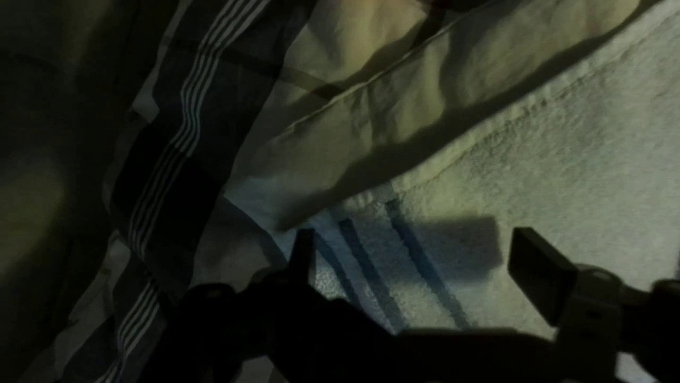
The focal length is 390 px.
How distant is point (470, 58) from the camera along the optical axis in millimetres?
183

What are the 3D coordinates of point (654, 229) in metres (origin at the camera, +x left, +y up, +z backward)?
(-0.140, -0.016, -0.176)

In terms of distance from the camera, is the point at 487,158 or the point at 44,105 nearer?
the point at 487,158

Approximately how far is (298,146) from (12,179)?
84.0 centimetres

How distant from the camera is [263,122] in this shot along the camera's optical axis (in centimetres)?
23.4

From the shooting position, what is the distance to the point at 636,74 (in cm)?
16.4

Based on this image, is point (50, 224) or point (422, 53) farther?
point (50, 224)

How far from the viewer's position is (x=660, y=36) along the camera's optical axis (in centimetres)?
16.5

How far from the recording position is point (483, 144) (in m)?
0.165

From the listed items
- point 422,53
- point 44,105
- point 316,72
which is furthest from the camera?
point 44,105

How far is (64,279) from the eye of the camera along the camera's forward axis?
0.866 m

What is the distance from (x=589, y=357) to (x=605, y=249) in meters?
0.119

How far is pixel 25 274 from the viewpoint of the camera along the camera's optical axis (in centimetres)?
82.9

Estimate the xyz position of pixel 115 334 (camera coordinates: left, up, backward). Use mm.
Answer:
(208, -128, -357)

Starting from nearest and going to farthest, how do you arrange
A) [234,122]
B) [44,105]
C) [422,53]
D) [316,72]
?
[422,53]
[316,72]
[234,122]
[44,105]

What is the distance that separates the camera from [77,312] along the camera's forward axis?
0.481 meters

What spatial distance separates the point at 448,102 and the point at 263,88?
11.8 cm

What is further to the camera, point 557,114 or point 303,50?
point 303,50

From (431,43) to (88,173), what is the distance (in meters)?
0.838

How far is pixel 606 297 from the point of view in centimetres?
10.6

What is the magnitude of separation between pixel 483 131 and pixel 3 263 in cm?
100.4

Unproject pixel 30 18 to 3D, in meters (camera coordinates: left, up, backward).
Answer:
(0.549, 0.309, -0.685)

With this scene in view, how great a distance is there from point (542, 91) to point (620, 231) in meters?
0.072
